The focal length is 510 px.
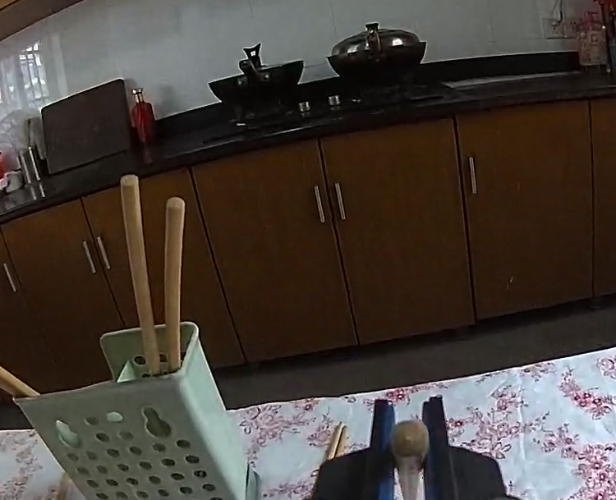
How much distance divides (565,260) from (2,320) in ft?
6.57

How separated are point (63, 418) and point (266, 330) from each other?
1.32m

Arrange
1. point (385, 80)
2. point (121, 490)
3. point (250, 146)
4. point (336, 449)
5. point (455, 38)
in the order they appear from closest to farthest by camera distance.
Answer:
point (121, 490), point (336, 449), point (250, 146), point (385, 80), point (455, 38)

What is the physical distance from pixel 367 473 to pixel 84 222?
1587 millimetres

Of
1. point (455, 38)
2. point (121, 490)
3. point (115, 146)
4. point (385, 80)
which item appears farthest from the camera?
point (115, 146)

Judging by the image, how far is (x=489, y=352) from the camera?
4.817ft

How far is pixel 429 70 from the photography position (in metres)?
1.81

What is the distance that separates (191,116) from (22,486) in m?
1.70

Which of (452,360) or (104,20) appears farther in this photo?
(104,20)

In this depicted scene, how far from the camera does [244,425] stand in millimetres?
433

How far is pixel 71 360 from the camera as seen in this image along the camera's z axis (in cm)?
169.0

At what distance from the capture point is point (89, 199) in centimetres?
146.6

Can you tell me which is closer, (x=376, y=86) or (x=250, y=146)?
(x=250, y=146)

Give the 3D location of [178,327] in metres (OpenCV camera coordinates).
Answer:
(-0.066, 0.038, 0.249)

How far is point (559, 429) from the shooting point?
1.109 feet

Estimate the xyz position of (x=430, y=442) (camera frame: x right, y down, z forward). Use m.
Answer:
(0.024, 0.039, 0.095)

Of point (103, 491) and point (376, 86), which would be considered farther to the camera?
point (376, 86)

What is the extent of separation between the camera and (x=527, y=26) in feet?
5.62

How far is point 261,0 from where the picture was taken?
1765 millimetres

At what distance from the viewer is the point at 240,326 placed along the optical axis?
1597mm

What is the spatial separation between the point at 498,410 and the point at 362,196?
42.56 inches

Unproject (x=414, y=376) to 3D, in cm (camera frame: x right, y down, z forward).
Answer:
(31.4, 37.9, 145.7)

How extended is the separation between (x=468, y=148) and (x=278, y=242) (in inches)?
24.02
